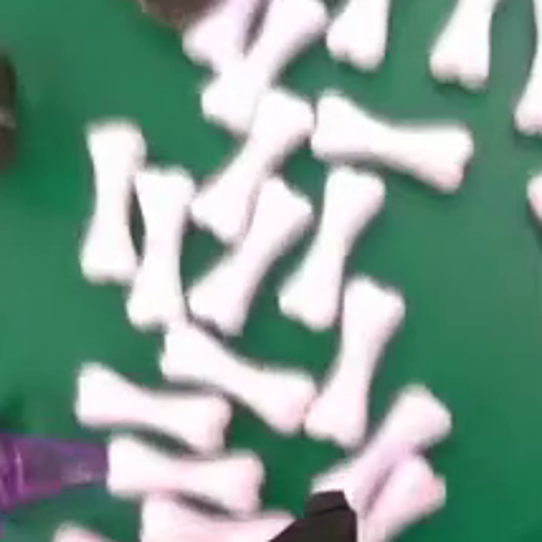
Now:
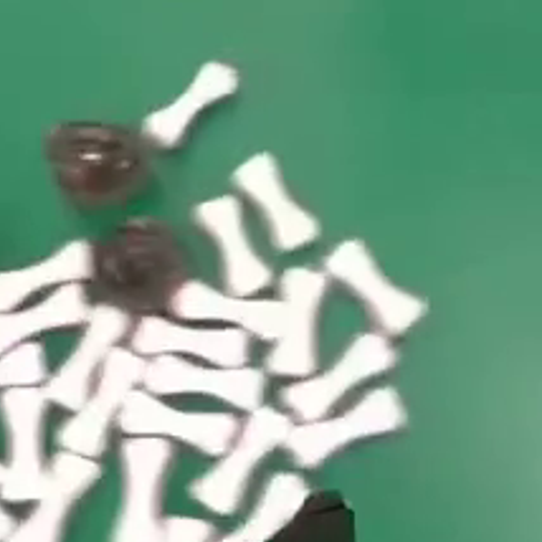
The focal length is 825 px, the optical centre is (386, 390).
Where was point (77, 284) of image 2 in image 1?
out of view
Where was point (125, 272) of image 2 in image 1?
out of view
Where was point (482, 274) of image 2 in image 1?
out of view
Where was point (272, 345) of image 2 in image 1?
out of view
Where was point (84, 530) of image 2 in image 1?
[418, 16]
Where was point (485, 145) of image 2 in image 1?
out of view
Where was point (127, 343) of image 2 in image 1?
out of view
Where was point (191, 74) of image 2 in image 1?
out of view
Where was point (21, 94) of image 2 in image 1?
out of view
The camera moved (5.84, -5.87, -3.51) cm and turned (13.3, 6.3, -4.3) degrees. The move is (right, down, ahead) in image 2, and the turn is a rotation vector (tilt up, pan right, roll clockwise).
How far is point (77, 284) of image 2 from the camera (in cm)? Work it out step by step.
Match in image 1: out of view, so can't triangulate
Depth ≈ 18.9 cm
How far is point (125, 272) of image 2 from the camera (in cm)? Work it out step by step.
Match in image 1: out of view, so can't triangulate
Depth ≈ 18.7 cm
